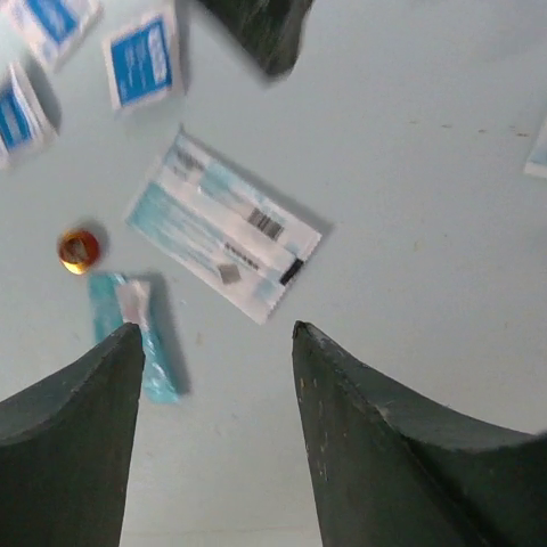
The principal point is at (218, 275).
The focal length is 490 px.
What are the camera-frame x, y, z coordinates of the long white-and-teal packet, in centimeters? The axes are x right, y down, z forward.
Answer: (0.3, -2.8, 26.9)
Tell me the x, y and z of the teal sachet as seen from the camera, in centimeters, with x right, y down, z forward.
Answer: (-6.8, 1.8, 29.8)
